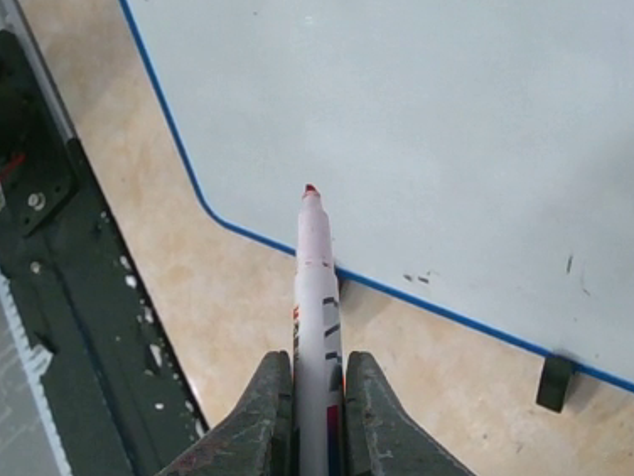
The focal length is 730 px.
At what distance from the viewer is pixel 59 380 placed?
1.809 ft

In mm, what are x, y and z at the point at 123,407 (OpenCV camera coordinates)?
(-136, 120, 517)

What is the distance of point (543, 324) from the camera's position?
0.331m

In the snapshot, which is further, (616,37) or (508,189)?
(508,189)

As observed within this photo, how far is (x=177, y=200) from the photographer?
0.530 m

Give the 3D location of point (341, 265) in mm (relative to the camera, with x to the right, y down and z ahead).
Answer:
(14, 16, 414)

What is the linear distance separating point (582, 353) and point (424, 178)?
0.108 m

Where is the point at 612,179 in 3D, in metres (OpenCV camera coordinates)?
(0.107, -0.021, 0.259)

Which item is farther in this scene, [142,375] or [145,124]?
[145,124]

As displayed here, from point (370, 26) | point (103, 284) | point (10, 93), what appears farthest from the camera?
point (10, 93)

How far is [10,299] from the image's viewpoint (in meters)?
0.601

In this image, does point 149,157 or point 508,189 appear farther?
point 149,157

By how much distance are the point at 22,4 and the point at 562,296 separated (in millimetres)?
578

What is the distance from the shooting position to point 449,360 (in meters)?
0.397

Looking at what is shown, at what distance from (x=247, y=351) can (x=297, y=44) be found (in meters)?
0.219

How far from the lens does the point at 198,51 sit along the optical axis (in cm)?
37.6

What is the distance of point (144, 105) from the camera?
56.8 centimetres

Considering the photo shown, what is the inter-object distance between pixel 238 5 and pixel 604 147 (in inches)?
6.87

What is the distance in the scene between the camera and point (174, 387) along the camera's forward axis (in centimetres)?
49.6

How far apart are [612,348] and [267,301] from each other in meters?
0.227

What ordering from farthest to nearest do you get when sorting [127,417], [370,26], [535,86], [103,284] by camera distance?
[103,284] → [127,417] → [370,26] → [535,86]

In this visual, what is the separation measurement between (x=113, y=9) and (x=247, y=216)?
265 millimetres

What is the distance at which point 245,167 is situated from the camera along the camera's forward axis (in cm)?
41.9
